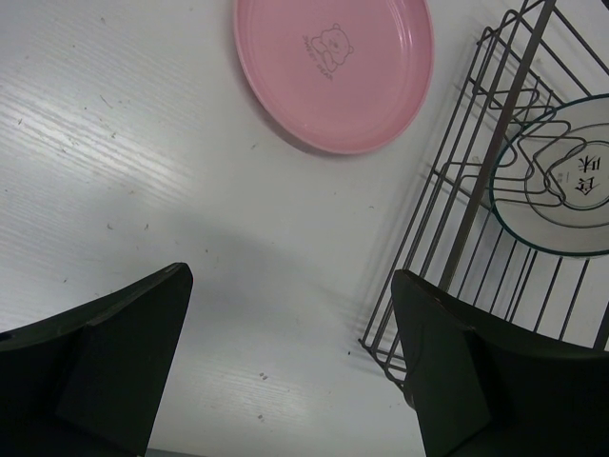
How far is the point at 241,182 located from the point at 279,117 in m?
0.063

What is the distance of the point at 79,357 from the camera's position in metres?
0.078

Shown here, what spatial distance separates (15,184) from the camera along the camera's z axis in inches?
9.94

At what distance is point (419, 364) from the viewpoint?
0.114 meters

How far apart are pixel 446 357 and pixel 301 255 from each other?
26.3 cm

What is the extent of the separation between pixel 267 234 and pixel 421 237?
0.179 meters

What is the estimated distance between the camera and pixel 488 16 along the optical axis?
1.390 ft

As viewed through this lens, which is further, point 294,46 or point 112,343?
point 294,46

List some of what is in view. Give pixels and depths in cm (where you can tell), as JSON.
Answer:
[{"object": "pink plate", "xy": [333, 67], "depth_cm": 34.3}, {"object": "black wire dish rack", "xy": [447, 219]}]

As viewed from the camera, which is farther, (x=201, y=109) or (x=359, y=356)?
(x=359, y=356)

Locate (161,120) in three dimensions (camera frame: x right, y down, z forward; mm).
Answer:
(-111, -86, 288)

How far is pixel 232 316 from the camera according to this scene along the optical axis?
330mm

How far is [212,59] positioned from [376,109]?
0.158 m

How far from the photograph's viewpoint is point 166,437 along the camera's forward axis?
316 millimetres

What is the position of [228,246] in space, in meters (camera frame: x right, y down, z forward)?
(-0.065, 0.012, 0.321)

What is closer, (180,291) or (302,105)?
(180,291)

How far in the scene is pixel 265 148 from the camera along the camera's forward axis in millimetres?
326

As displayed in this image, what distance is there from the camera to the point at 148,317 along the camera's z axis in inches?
4.42
